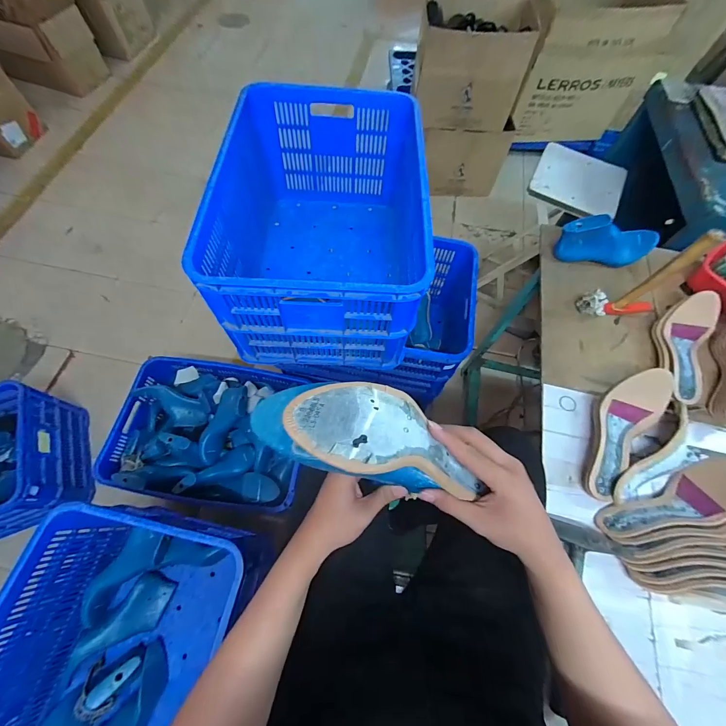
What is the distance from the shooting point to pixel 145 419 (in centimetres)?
115.9

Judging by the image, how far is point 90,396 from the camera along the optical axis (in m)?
1.61

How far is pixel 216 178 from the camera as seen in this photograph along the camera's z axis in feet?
2.11

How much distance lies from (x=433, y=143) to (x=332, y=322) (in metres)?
1.62

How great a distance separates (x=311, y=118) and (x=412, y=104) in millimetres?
264

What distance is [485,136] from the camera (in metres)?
1.73

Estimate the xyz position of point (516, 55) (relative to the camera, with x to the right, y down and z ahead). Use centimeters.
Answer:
(67.2, -134.4, 143.7)

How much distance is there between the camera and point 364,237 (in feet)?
3.34

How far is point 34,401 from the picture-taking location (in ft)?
3.78

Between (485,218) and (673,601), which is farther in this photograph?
(485,218)

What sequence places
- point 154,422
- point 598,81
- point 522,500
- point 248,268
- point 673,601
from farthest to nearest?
point 598,81 > point 154,422 > point 248,268 > point 673,601 > point 522,500

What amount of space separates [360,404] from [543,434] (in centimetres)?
46.2

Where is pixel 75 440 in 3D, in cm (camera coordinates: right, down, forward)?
(-112.9, 30.6, 129.2)

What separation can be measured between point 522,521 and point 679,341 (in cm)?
64.0

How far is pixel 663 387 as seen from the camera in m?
0.59

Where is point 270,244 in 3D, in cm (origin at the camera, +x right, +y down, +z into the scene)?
(-27.1, -34.8, 96.5)

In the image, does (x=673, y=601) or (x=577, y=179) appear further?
(x=577, y=179)

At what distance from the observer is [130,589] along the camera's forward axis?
887mm

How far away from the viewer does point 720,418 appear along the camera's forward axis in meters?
0.62

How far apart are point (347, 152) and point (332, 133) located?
0.212 feet

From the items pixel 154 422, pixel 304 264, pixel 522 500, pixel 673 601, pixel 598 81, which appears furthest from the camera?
pixel 598 81

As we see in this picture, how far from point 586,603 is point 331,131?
1.08 metres

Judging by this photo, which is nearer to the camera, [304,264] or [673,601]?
[673,601]
